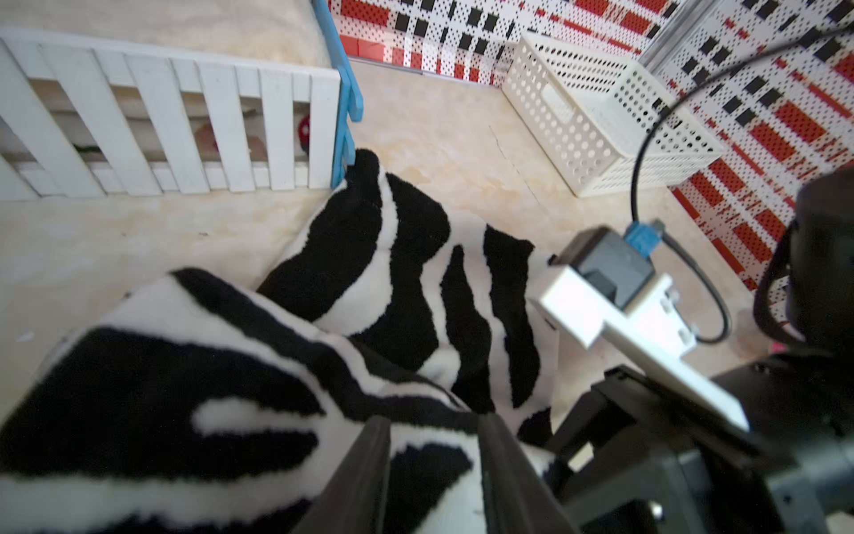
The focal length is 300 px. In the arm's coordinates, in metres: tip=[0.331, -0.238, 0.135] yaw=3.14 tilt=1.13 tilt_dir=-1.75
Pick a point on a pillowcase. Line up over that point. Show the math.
Pillowcase: pixel (405, 277)
Spot straight below the gripper: (364, 464)
Error right in the image ≈ 0.016 m
Error up in the image ≈ 0.123 m
Image right, in the arm's axes = (cos(yaw), sin(yaw)) = (cos(3.14), sin(3.14)) = (-1.000, 0.002)
Image up, in the arm's axes = (-sin(yaw), cos(yaw)) = (-0.002, -1.000)
Move = error right × image right + error up × image up = 0.016 × (-1.000, 0.002) + 0.123 × (-0.002, -1.000) = (-0.016, -0.123) m
Target = tip + move = (0.331, -0.238) + (-0.016, -0.123) = (0.315, -0.361) m
Length of the move = √((-0.016)² + (-0.123)²) = 0.124 m
Already lined up (within 0.02 m)? 0.124 ≥ 0.02, so no
